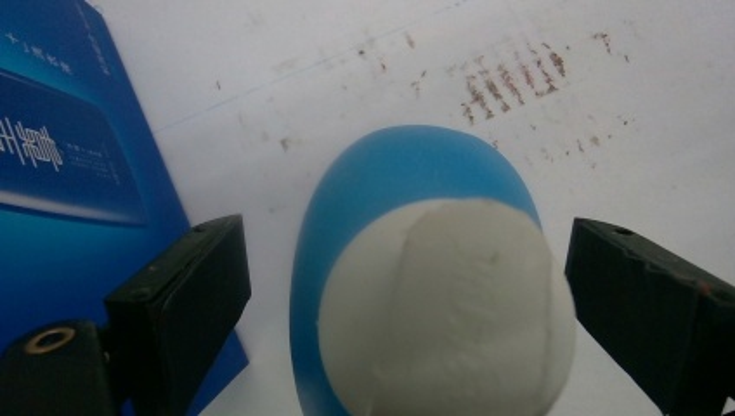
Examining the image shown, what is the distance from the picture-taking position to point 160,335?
0.061 meters

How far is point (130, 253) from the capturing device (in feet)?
0.560

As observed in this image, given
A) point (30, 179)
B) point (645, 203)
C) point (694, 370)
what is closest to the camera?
point (694, 370)

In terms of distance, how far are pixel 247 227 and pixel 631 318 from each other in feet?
0.679

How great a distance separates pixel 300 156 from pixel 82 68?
121mm

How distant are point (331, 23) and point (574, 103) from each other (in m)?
0.163

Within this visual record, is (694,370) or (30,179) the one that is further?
(30,179)

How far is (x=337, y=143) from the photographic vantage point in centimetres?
23.8

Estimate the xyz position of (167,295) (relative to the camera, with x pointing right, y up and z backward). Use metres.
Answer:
(-0.034, -0.015, -0.064)

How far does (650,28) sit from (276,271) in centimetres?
28.2

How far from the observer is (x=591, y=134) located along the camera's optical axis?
0.235 m

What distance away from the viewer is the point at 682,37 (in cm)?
23.7

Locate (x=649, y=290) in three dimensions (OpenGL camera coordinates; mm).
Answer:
(52, -15, -69)

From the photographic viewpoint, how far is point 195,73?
241mm

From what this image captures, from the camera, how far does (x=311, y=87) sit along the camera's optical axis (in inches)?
9.43

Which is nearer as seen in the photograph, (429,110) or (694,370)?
(694,370)

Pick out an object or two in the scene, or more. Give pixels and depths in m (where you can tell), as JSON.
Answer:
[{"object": "white paper sheet", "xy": [286, 70], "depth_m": 0.240}, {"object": "rounded white cap", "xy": [442, 304]}]

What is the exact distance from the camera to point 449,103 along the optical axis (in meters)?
0.238
